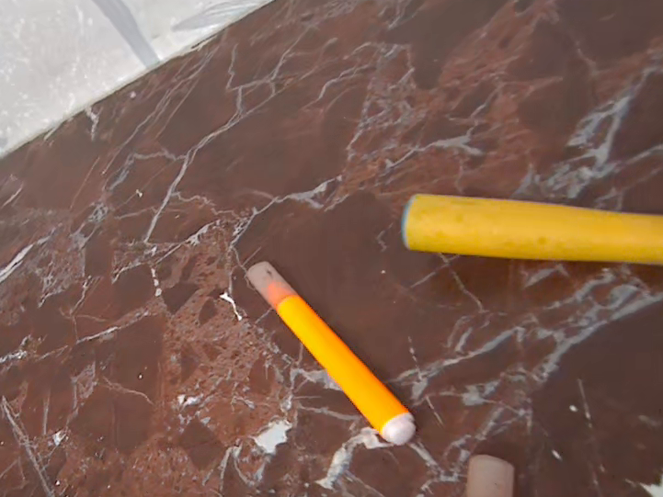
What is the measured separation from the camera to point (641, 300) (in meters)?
0.296

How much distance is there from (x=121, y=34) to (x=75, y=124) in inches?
3.93

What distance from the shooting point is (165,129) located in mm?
538

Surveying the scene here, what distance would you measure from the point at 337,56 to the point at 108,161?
0.753 ft

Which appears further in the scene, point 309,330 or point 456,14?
point 456,14

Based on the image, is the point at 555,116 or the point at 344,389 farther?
the point at 555,116

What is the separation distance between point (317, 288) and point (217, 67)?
26.1 cm

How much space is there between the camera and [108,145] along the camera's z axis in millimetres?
573

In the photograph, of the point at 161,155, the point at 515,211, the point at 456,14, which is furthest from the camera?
the point at 161,155

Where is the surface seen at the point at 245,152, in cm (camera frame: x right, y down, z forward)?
(-6.6, -6.5, 46.4)

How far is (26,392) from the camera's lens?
439 mm

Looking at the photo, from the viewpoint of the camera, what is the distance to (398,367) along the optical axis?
0.321 metres

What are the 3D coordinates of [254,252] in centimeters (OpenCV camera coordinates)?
(-5.2, 0.2, 40.7)

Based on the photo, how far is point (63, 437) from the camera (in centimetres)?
39.5

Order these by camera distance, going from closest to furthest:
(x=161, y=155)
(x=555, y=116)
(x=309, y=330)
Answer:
(x=309, y=330)
(x=555, y=116)
(x=161, y=155)

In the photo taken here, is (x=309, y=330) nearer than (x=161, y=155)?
Yes

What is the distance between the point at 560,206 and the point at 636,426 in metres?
0.087

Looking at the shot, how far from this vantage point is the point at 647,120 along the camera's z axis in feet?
1.111

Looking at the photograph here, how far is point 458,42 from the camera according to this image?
42.1cm

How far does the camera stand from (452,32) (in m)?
0.429

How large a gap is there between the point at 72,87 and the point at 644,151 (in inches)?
21.59

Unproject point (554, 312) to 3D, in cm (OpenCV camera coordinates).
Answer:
(8.7, 2.7, 30.6)

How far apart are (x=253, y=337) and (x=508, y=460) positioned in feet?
0.482
